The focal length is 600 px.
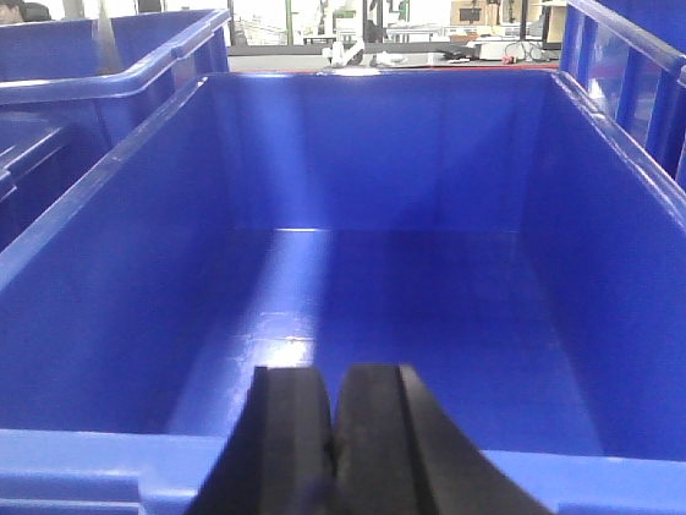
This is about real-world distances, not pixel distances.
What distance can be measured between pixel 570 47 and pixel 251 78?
0.538 m

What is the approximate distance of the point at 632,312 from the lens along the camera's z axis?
36.0cm

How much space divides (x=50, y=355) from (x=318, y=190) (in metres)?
0.366

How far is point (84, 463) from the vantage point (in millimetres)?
191

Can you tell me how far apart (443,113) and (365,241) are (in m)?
0.151

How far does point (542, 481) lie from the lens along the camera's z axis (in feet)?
0.602

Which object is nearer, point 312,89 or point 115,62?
point 312,89

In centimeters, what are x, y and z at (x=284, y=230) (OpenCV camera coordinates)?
(-6.4, -2.9, 65.8)

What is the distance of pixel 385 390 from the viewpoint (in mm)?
101

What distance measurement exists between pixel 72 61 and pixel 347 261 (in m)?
0.508

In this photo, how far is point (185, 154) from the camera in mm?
517

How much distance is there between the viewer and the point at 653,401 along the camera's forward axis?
13.03 inches

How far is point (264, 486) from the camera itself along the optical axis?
0.260 feet

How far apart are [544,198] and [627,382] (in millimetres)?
229

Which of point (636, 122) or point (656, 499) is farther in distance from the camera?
point (636, 122)

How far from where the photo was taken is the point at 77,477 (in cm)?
18.8

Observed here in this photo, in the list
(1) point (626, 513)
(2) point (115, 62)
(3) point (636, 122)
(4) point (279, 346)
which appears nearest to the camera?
(1) point (626, 513)

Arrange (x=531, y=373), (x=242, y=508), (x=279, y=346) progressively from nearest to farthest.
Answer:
1. (x=242, y=508)
2. (x=531, y=373)
3. (x=279, y=346)

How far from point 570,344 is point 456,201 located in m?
0.214

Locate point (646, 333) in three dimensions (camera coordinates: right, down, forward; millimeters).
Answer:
(168, 42, 343)

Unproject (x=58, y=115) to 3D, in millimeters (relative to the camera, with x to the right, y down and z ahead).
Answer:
(-239, -119, 505)

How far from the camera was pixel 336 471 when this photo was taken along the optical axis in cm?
8.3

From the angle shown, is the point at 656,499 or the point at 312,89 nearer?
the point at 656,499
